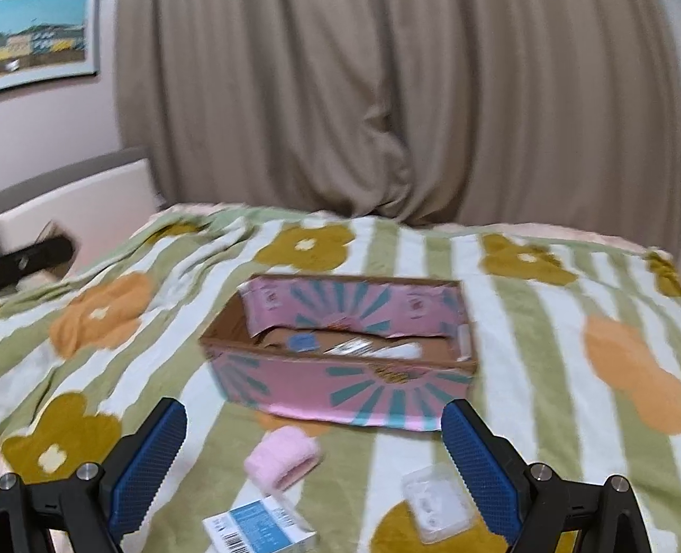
The estimated distance from the pink rolled cloth located at (283, 457) to the box located at (343, 380) is 10 centimetres.
The range from the camera to the pink rolled cloth located at (283, 457) is 28 centimetres.
Seen from the camera, the box located at (343, 380) lies at a depth of 32 centimetres.
Measured from the camera, the spot at (159, 135) sits behind the spot at (374, 507) by 74 centimetres.
Looking at the spot at (165, 125) and the spot at (398, 131), the camera sits closer to the spot at (398, 131).
